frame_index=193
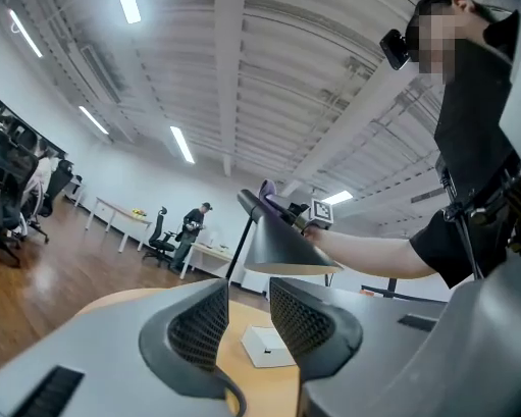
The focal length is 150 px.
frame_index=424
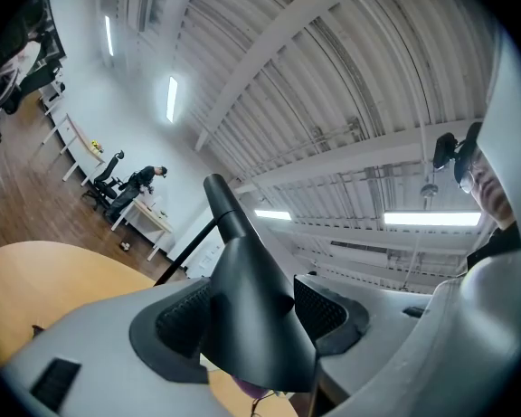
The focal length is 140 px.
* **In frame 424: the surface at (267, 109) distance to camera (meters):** 1.77
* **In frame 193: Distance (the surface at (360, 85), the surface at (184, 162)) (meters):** 3.96
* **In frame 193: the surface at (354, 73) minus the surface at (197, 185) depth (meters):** -2.50
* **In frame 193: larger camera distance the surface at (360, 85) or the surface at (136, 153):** surface at (136, 153)
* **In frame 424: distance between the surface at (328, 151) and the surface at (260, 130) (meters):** 1.17
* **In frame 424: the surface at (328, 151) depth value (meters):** 1.75
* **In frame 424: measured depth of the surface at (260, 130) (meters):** 2.14
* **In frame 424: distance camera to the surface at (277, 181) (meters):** 2.46
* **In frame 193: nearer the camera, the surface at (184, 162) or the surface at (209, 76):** surface at (209, 76)
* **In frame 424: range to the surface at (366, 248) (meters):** 2.55
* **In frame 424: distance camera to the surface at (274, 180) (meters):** 2.47
